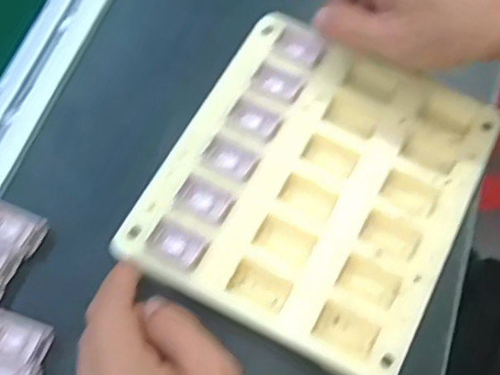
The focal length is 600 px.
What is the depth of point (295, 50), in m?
0.407
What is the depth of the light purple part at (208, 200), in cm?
36.4
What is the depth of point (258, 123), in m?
0.385
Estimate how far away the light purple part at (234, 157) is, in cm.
37.5
